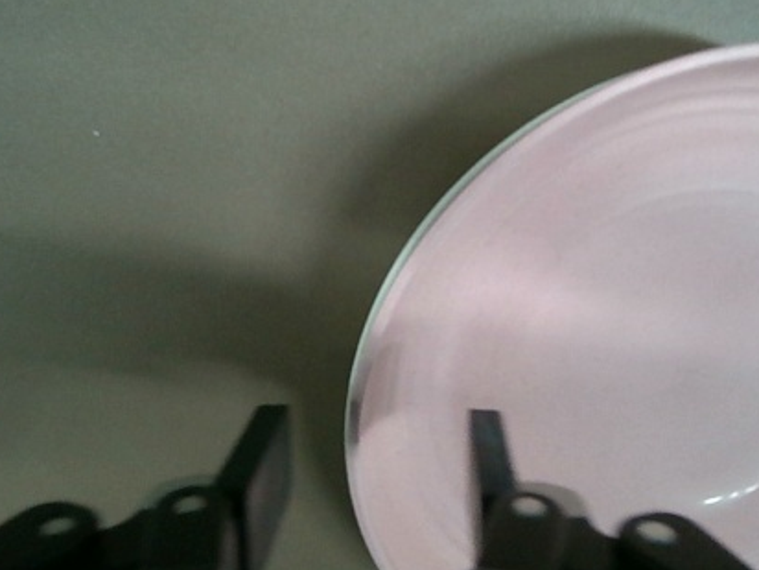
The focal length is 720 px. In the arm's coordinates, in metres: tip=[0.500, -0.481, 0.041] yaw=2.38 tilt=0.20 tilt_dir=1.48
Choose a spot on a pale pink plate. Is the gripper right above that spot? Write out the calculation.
Pale pink plate: pixel (717, 286)
Where the gripper would land: (373, 435)
Offset right in the picture: about 0.096 m
Offset up in the picture: about 0.030 m
Picture right, in the arm's axes = (cos(yaw), sin(yaw)) = (cos(2.38), sin(2.38)) = (-0.724, 0.690)
Picture up, in the arm's axes = (-sin(yaw), cos(yaw)) = (-0.690, -0.724)
Move = offset right * picture right + offset up * picture up = 0.096 * (-0.724, 0.690) + 0.030 * (-0.690, -0.724) = (-0.090, 0.045) m
Target = tip + move = (0.500, -0.481) + (-0.090, 0.045) = (0.410, -0.436) m
Distance to move = sqrt((-0.090)^2 + 0.045^2) = 0.101 m
Lined up (within 0.02 m)? 0.101 >= 0.02, so no
